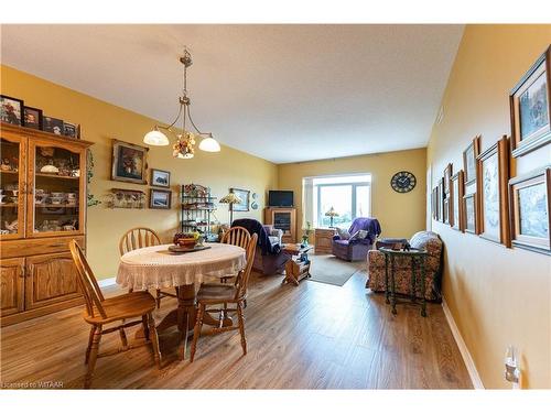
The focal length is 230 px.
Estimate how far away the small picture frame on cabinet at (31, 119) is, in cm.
240.8
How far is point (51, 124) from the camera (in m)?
2.574
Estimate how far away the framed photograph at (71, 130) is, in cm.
274.6
